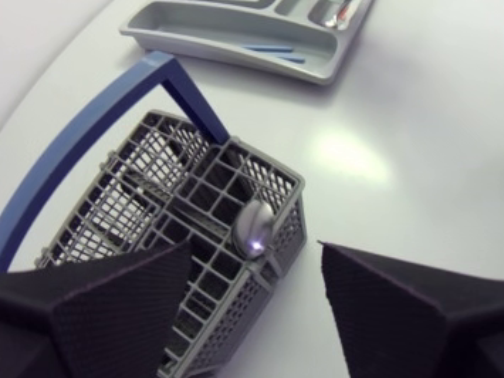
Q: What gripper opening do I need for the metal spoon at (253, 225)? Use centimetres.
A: Around 2.3 centimetres
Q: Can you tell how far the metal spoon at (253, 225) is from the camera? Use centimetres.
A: Around 17.7 centimetres
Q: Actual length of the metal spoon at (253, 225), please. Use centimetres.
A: Around 3.5 centimetres
